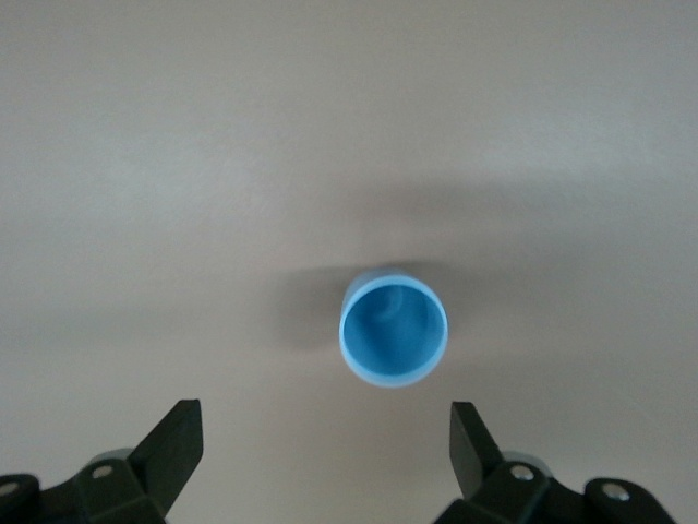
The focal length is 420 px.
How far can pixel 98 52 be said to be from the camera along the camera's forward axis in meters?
0.345

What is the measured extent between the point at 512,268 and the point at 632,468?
0.868 ft

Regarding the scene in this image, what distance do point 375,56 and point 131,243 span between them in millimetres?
269

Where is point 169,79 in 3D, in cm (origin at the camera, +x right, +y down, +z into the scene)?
(-15.3, -15.7, 35.2)

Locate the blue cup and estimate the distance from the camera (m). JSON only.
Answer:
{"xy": [393, 330], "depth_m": 0.382}

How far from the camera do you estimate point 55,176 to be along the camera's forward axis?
360 millimetres

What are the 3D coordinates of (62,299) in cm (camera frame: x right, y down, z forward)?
(-26.2, 3.0, 37.9)

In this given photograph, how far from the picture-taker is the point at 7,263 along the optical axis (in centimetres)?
37.0

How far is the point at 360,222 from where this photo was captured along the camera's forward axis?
0.383 meters

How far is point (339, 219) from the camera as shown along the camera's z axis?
382 millimetres

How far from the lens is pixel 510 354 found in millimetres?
416

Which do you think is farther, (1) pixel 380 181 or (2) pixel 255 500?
(2) pixel 255 500

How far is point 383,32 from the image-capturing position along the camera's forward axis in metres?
0.356

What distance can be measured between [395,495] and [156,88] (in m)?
0.447

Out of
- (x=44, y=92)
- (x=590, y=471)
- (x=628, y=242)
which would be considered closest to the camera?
(x=44, y=92)

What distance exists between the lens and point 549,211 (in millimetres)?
393

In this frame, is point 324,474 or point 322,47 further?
point 324,474

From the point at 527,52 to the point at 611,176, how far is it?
137mm
